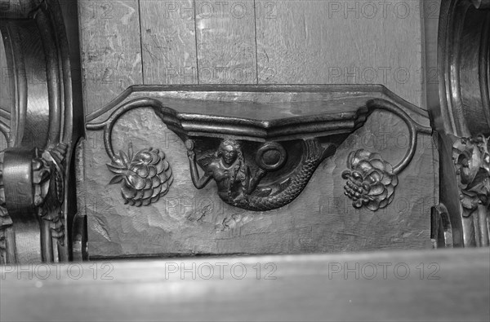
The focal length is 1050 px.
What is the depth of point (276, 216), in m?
1.792
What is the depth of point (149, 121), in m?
1.800
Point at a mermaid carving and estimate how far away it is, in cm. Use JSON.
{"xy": [249, 183], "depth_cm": 176.4}
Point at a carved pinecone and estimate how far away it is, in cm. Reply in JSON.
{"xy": [141, 175], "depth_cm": 178.2}
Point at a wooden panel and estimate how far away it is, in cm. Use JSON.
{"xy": [246, 227], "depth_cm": 179.2}
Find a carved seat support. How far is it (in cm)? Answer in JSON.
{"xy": [258, 142], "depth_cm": 173.9}
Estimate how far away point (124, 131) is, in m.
1.802
